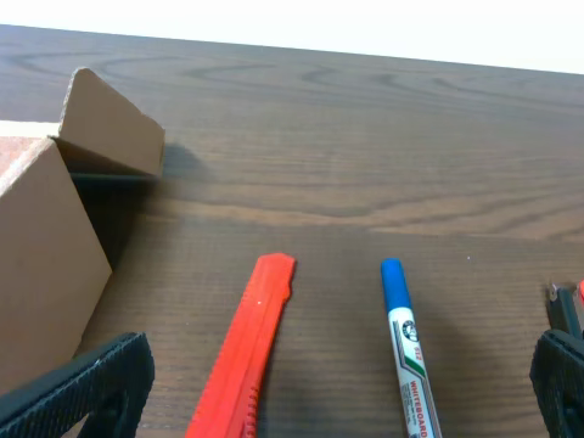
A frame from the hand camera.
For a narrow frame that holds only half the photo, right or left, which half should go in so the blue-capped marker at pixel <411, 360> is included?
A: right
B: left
A
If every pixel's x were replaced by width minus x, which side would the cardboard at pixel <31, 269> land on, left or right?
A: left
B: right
B
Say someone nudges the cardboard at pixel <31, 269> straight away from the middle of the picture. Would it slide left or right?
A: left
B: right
A
